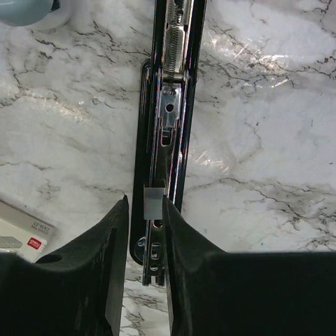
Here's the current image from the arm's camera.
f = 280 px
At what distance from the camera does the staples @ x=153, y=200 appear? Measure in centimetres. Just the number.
16.3
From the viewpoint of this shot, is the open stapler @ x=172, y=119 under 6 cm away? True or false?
false
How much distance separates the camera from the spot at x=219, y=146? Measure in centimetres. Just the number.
18.5
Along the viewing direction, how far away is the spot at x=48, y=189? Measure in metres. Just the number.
0.189
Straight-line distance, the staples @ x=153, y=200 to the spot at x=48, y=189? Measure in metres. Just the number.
0.080
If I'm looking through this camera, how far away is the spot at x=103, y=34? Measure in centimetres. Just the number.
15.1
